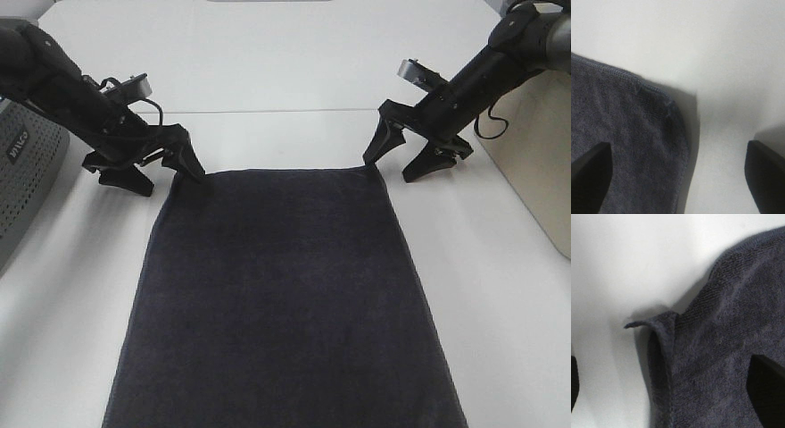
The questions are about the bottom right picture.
- In terms of distance to the camera, which is greater: the spot at pixel (767, 266) or the towel located at (664, 330)?
= spot at pixel (767, 266)
- Which object has the greater depth, the spot at pixel (777, 386) or the spot at pixel (635, 261)?
= spot at pixel (635, 261)
- What depth would a depth sensor at the camera report for the spot at pixel (721, 411), in centimetres? Number only.
= 18.0
- What depth does the camera see the spot at pixel (622, 407) at, in centimetres? Number only.
= 14.0
